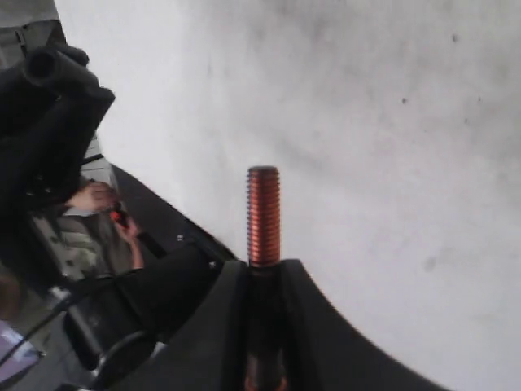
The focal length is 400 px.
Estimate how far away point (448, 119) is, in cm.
18.4
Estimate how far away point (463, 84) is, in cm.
17.3
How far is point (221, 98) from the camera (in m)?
0.328
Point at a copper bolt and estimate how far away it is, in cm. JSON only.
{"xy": [262, 213], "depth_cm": 10.6}
